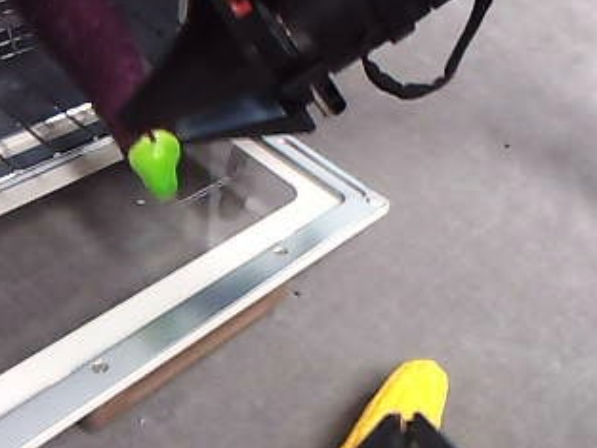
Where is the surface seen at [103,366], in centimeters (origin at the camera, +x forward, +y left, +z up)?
(41.0, 8.9, -6.6)

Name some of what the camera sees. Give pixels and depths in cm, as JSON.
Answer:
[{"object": "lowered door", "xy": [103, 288], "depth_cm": 51.2}]

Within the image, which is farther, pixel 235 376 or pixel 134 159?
pixel 235 376

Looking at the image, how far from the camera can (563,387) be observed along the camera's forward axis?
1.675 feet

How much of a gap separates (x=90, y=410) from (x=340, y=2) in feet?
0.743

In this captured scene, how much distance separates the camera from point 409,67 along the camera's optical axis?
737 mm

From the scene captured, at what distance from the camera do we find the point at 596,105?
74.9 cm

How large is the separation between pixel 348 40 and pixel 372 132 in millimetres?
282

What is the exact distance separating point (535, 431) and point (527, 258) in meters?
0.145

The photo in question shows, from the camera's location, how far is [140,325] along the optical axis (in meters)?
0.433

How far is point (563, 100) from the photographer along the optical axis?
74.4 centimetres

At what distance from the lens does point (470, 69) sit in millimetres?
753

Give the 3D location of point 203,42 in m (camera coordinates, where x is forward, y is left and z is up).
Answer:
(0.400, 0.042, 0.081)

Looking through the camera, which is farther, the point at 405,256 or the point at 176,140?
the point at 405,256

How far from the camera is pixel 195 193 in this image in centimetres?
57.9

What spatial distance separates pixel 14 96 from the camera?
581mm

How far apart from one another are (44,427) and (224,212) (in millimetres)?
219

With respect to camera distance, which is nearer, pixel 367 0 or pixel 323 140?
pixel 367 0
